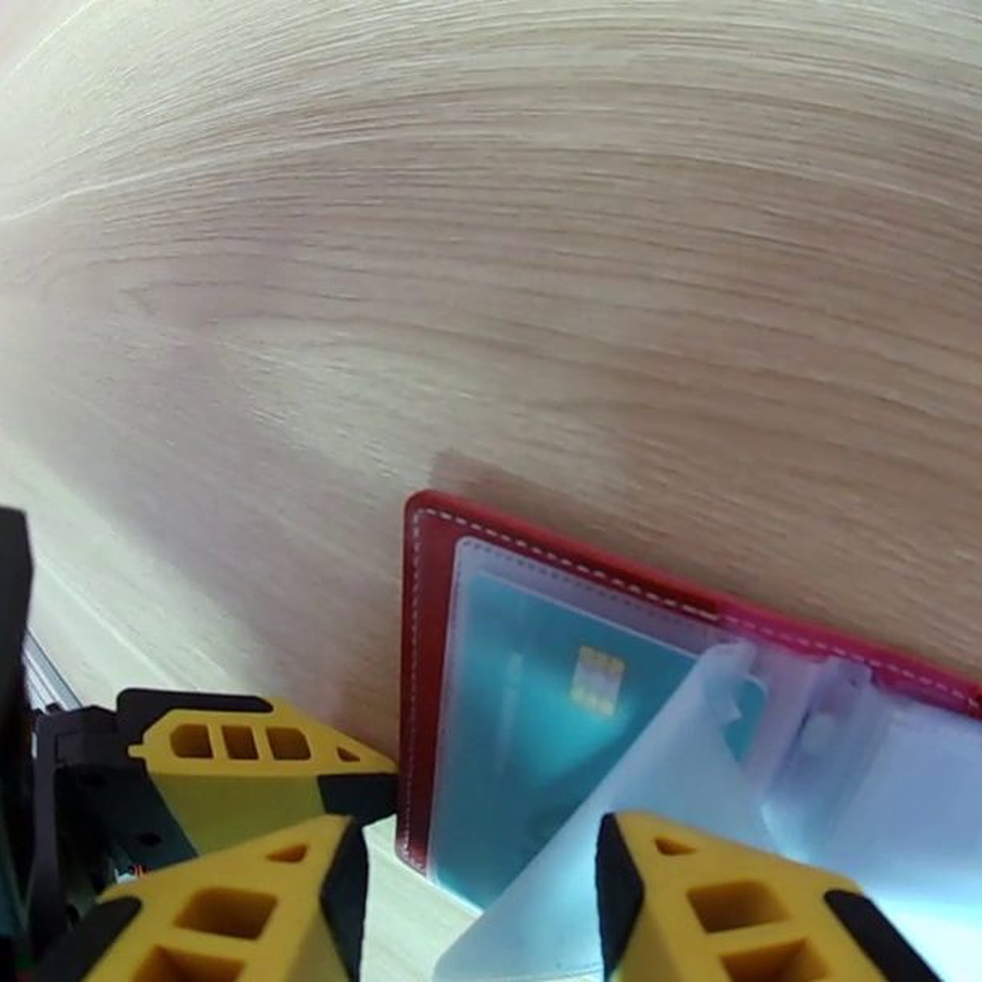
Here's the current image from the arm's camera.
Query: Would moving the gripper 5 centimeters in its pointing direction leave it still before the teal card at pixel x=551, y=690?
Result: no
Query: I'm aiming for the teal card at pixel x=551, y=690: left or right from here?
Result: Confirmed: right.
